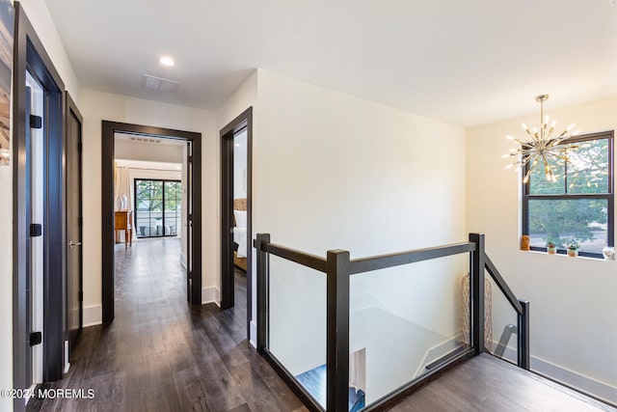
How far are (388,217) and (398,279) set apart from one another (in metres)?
0.78

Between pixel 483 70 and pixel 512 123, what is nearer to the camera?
pixel 483 70

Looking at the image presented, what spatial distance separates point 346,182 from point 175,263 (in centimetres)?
438

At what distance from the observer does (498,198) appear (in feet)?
13.5

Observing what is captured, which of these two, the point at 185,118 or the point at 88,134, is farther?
the point at 185,118

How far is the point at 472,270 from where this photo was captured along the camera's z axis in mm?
2457

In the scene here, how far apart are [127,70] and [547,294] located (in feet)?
17.9

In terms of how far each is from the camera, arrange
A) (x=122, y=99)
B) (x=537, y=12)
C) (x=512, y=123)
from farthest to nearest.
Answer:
(x=512, y=123) → (x=122, y=99) → (x=537, y=12)

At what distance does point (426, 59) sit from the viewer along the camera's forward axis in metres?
2.34

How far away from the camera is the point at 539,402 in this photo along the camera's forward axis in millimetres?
1802

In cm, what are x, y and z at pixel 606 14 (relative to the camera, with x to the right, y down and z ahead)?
(191, -122, 177)

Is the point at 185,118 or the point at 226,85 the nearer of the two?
the point at 226,85

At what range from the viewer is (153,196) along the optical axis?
9984 millimetres

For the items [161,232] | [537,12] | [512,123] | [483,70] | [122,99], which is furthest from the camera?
[161,232]

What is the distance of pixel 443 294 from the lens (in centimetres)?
411

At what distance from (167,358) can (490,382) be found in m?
2.50

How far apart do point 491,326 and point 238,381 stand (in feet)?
13.0

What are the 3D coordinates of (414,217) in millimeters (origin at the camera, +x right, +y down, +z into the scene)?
(1466, 161, 3842)

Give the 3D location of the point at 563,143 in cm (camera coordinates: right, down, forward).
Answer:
(344, -84, 373)

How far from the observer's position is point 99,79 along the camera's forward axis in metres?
2.69

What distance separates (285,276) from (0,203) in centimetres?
187

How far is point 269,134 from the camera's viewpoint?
8.26ft

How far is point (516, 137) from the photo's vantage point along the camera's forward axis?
399cm
